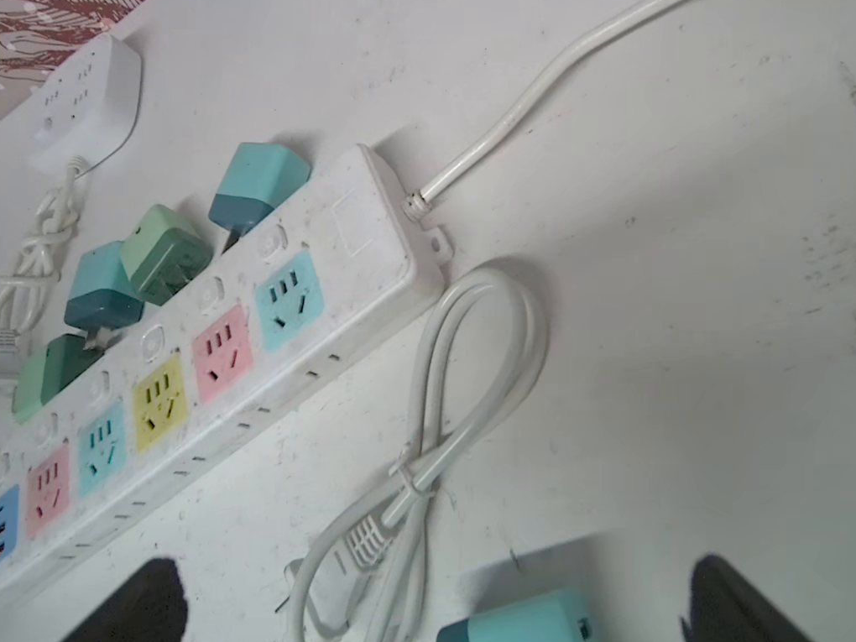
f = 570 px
Moving left or right — which one takes the gripper toward the round blue socket block at <104, 299>?
left
To reach the round blue socket block at <104, 299>, does the white power strip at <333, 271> need to go left or right, judging by the image?
left
